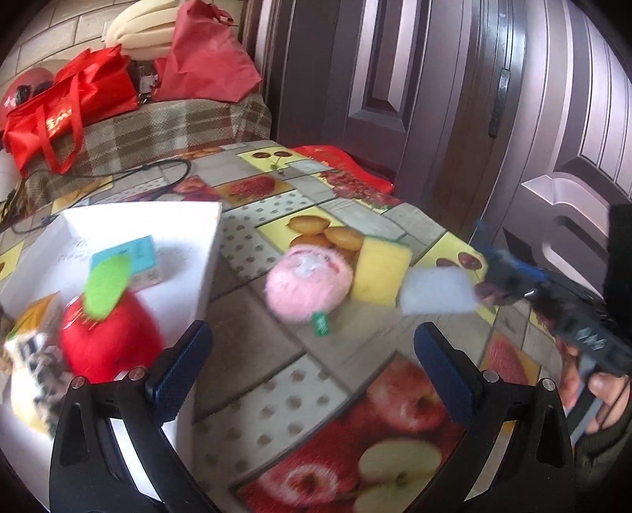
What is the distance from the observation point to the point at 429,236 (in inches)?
11.85

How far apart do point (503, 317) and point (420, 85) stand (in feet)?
1.817

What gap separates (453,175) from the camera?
38.4cm

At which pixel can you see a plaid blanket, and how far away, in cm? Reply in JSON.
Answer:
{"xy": [158, 130], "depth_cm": 44.7}

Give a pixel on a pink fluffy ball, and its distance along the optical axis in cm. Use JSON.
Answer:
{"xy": [308, 288], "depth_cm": 16.7}

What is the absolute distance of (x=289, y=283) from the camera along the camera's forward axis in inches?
6.57

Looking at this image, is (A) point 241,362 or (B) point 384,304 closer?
(A) point 241,362

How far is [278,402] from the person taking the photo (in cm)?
13.4

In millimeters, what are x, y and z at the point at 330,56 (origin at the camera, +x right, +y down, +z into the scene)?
(58, -653, 584)

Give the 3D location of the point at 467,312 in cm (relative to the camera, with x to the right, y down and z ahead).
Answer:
(15.4, 5.4, 20.3)

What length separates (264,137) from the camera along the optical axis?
0.644 meters

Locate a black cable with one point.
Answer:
(190,169)

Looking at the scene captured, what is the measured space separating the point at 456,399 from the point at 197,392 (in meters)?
0.145

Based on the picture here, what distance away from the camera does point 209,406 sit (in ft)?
0.401

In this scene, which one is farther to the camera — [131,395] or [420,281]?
[420,281]

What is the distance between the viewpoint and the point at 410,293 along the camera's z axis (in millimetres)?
204

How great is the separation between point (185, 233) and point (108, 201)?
224 millimetres

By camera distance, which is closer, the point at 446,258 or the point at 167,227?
the point at 167,227

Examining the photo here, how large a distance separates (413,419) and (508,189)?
521mm

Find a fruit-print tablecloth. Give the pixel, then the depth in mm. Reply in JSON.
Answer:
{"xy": [356, 414], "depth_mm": 132}

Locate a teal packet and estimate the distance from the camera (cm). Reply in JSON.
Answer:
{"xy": [135, 259], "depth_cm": 16.5}

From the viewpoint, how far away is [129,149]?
0.422m

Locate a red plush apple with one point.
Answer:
(107, 339)
